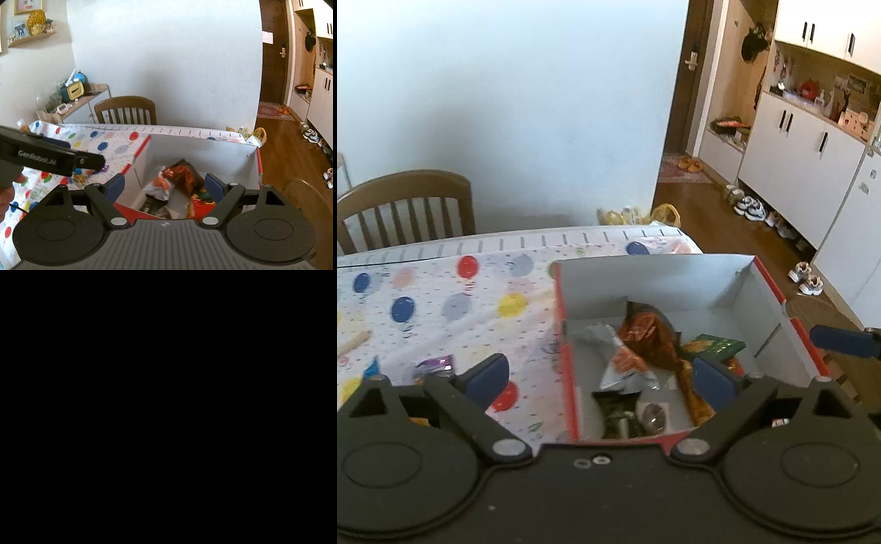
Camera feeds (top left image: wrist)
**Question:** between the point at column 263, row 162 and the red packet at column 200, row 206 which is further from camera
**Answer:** The point at column 263, row 162 is deeper.

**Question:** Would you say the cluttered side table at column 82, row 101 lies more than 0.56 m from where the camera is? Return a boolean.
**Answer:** true

